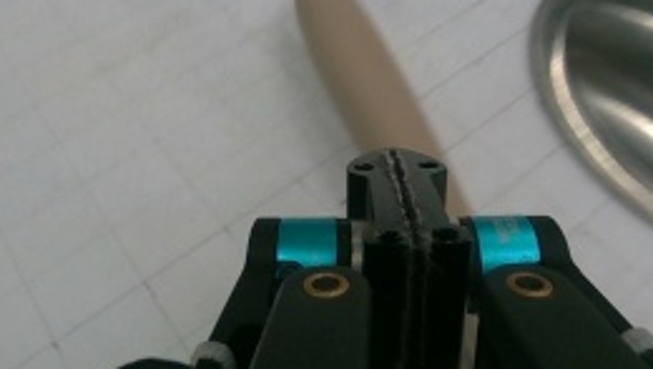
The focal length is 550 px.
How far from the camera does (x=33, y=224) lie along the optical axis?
151 millimetres

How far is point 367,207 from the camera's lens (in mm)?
85

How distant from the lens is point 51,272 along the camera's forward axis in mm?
142

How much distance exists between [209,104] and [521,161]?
95 millimetres

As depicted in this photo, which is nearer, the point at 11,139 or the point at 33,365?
the point at 33,365

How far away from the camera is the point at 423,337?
0.244 feet

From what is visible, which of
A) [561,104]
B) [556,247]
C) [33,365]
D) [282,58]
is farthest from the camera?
[282,58]

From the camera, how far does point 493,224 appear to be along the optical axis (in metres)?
0.076

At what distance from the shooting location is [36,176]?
6.32 inches

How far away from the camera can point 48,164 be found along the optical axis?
0.162 m

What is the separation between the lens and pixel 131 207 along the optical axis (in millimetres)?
152

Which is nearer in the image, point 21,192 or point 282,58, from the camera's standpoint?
point 21,192

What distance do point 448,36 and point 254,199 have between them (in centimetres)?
8.6

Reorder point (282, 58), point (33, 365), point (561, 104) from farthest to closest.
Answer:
1. point (282, 58)
2. point (561, 104)
3. point (33, 365)

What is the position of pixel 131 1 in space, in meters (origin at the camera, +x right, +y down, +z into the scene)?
(-0.072, -0.068, 0.203)

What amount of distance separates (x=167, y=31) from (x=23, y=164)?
0.065 m

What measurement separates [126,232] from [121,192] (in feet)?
0.045

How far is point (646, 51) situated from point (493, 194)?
0.231 feet

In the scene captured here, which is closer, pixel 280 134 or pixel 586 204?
pixel 586 204

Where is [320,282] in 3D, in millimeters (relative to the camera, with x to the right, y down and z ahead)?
(-1, 12, 68)

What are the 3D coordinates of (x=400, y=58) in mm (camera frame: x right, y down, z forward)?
(24, -41, 176)

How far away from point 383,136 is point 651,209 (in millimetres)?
71

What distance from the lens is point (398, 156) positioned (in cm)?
9.0
